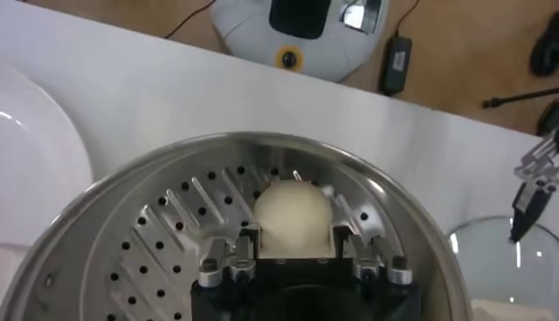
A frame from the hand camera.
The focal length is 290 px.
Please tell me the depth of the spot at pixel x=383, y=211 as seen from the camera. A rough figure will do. 0.23m, roughly.
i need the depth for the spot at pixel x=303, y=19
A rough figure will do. That's 0.82m.
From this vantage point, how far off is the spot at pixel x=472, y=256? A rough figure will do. The depth is 0.42m.
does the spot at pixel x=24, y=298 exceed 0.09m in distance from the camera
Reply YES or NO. YES
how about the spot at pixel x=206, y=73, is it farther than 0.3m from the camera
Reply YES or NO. YES
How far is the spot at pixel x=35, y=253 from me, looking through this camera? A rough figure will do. Estimated at 0.15m.
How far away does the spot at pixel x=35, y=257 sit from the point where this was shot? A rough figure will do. About 0.15m from the camera.
